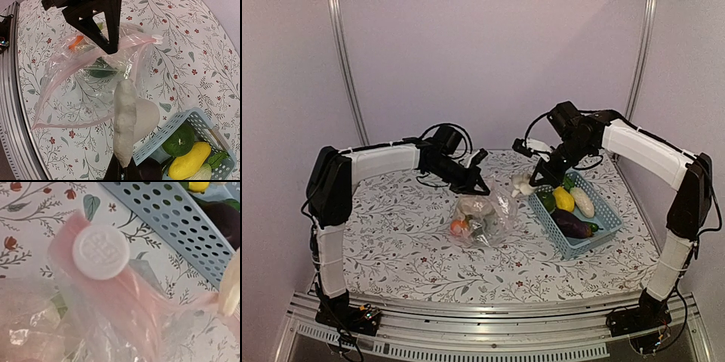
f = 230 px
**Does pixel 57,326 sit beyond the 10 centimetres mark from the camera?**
yes

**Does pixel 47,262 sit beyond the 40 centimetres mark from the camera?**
no

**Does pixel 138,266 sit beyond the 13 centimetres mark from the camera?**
yes

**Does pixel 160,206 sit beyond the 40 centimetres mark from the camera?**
no

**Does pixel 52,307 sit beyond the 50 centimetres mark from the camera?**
no

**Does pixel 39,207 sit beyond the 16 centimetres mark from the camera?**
yes

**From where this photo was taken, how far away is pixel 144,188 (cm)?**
21.4 centimetres

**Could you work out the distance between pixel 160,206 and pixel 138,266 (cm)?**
7.1 centimetres

